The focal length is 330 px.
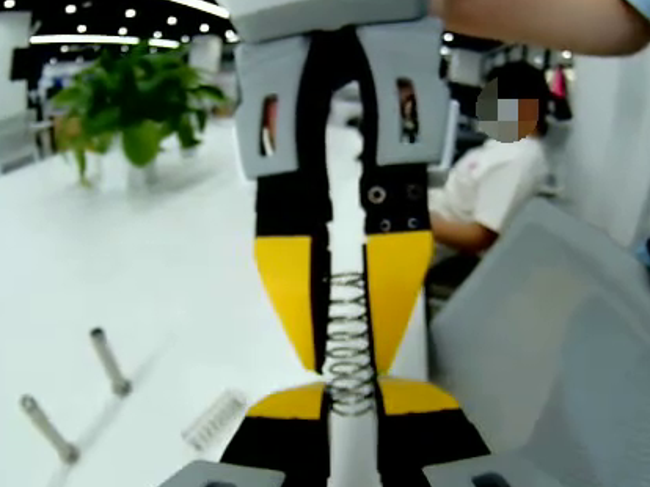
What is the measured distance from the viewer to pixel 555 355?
0.539 ft

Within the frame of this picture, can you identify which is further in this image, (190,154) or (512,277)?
(190,154)

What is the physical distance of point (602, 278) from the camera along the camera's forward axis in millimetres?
157

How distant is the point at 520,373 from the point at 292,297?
6.68 inches

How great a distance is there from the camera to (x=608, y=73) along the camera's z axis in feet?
3.408

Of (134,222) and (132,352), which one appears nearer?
(132,352)

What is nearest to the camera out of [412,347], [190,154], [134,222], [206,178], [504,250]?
[504,250]

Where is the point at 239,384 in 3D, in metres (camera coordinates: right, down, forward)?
(-0.065, 0.105, 0.229)

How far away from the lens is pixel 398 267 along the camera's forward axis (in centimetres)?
10.0

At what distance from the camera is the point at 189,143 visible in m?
0.611

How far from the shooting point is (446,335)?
0.274 meters

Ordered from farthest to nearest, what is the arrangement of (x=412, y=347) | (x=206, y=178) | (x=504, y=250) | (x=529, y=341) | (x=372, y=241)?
(x=206, y=178) → (x=412, y=347) → (x=504, y=250) → (x=529, y=341) → (x=372, y=241)

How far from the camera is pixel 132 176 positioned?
56.7 cm

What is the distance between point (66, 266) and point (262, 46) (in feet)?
1.263

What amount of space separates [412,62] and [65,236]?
516 mm

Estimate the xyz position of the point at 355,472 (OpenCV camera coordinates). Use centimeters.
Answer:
(1.7, 14.1, 16.9)

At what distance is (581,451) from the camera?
11.3 centimetres

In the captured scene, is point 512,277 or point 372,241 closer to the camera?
point 372,241

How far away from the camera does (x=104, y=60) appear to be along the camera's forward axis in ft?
1.516

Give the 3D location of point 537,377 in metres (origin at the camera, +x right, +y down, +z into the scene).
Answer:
(0.132, 0.087, 0.166)

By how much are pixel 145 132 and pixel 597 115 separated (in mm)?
1922

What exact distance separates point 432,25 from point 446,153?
5.2cm

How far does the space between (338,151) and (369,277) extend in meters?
0.981
